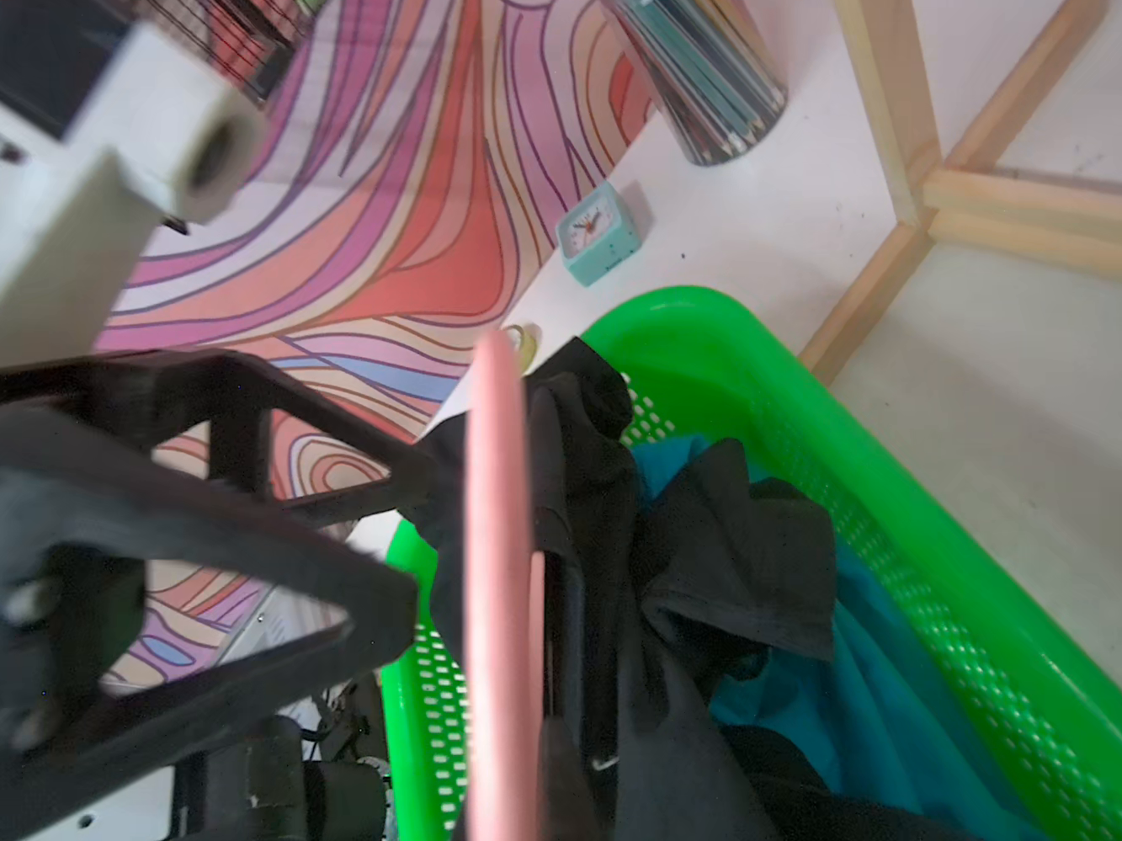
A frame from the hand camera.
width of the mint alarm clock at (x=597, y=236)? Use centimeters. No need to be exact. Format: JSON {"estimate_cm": 7}
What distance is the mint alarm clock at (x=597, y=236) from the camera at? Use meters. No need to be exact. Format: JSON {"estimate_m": 0.47}
